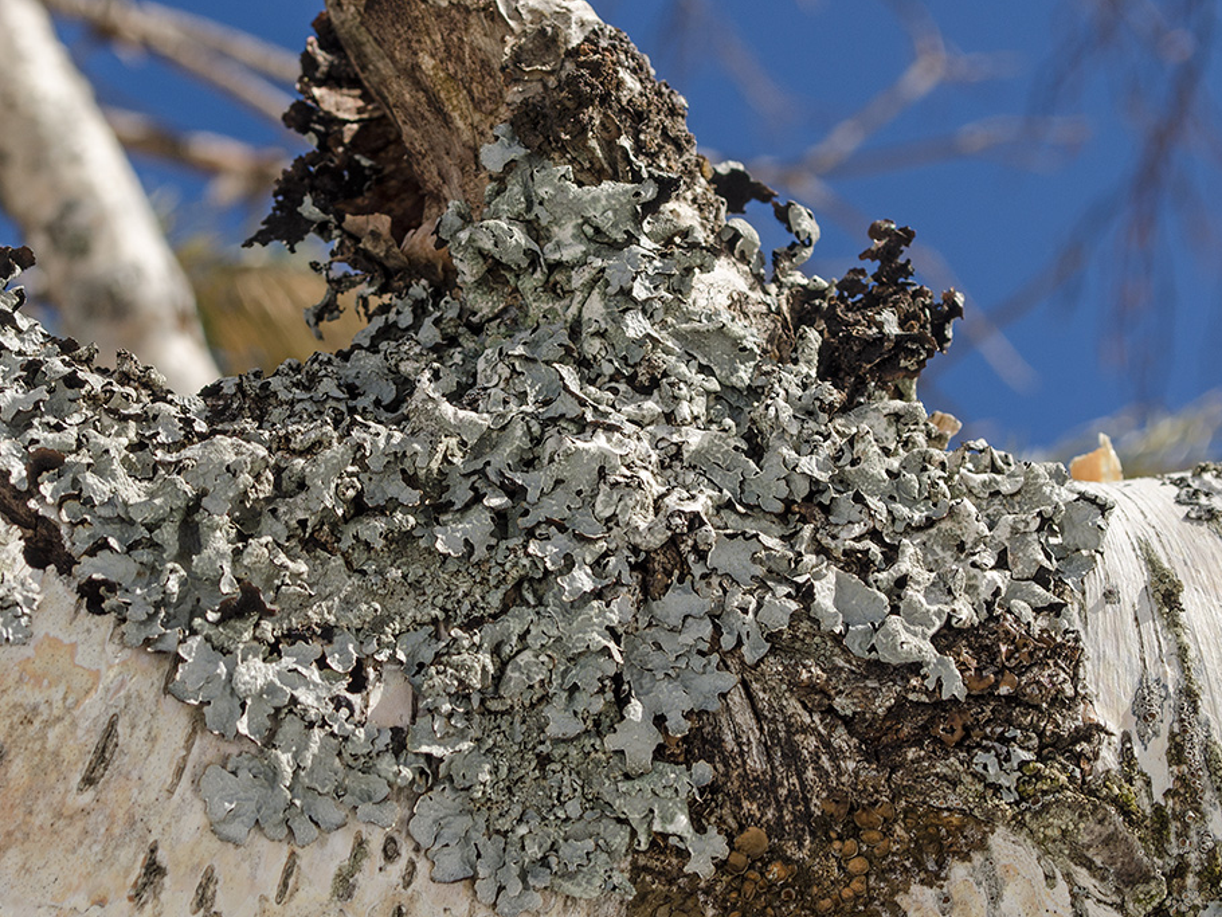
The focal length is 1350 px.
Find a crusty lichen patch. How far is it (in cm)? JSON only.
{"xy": [519, 535], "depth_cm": 17.8}
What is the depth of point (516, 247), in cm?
20.1
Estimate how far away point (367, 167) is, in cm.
24.5
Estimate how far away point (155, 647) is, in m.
0.168
